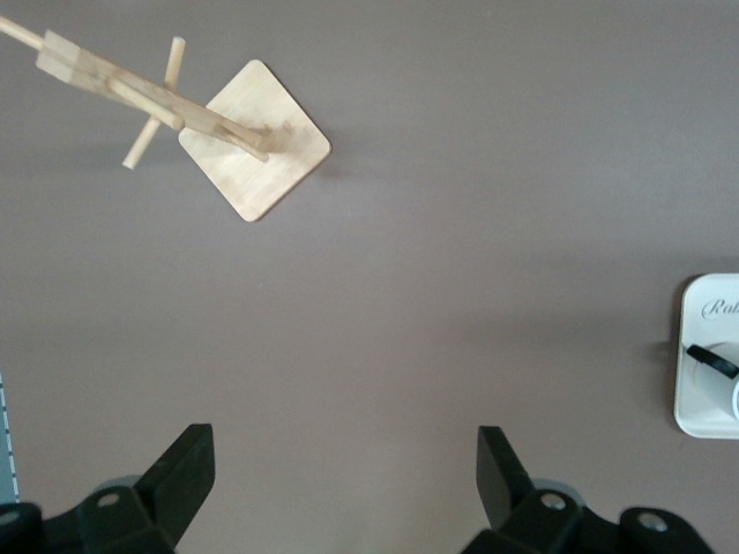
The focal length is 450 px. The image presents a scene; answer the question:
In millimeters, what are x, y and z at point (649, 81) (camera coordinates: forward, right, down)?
(553, 345, -250)

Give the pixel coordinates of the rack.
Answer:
(254, 156)

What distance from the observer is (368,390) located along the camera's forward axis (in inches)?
25.64

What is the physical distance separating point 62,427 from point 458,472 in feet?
2.084

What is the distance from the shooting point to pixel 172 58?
1.272 ft

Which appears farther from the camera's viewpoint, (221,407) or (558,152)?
(221,407)

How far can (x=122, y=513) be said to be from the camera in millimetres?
102

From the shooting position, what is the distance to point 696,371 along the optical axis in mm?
578

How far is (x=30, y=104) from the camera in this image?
655mm

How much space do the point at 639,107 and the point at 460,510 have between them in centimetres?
60.4

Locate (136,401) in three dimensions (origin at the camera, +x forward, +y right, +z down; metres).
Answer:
(0.699, -0.372, 0.188)

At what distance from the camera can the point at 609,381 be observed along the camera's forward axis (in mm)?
608

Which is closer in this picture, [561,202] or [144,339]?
[561,202]

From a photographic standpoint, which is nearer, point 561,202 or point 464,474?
point 561,202

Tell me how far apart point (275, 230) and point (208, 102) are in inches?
7.95

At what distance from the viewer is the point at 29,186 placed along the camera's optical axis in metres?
0.672

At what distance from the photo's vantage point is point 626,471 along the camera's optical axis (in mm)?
622

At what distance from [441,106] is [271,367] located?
43.8 centimetres
